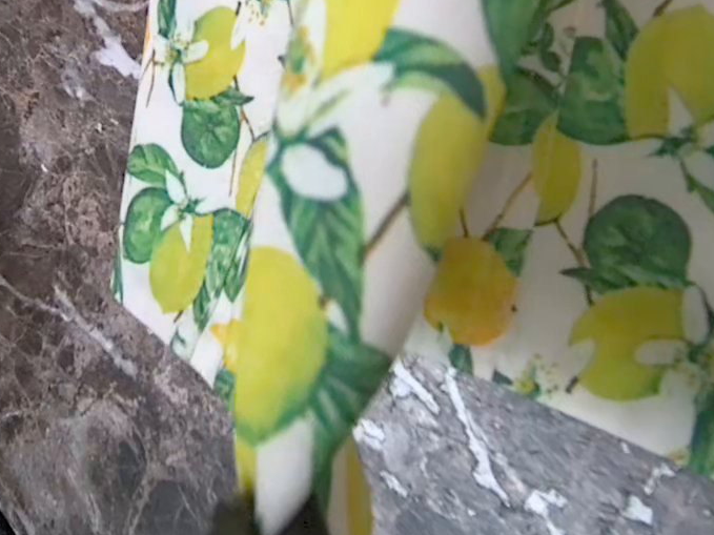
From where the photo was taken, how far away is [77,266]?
0.24m

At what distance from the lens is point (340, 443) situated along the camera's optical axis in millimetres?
91

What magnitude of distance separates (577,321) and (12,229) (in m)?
0.20

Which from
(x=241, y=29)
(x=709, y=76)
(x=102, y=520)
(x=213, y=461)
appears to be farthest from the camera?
(x=102, y=520)

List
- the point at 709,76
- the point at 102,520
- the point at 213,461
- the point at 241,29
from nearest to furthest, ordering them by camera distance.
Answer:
the point at 709,76 → the point at 241,29 → the point at 213,461 → the point at 102,520

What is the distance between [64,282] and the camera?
0.25 m

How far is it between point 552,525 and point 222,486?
0.305 ft

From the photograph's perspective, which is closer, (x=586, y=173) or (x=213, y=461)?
(x=586, y=173)

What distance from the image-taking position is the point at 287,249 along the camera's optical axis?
8.7cm

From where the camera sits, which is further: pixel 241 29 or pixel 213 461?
pixel 213 461

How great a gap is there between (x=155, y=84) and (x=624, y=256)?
0.14 meters

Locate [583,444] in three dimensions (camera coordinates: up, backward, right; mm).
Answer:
(-34, -170, 47)

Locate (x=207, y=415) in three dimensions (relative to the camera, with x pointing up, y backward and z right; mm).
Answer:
(-40, -219, -46)

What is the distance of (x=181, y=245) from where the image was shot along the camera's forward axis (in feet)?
0.70

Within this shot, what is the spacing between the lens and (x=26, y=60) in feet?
0.81

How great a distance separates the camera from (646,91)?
0.15m

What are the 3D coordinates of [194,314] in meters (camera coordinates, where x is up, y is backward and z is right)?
(-0.012, -0.214, -0.050)

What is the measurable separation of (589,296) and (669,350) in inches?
0.65

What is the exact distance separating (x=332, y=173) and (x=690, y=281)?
3.69 inches

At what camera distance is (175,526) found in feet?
0.75

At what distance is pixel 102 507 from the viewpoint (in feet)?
0.80

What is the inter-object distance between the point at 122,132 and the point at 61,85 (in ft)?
0.12
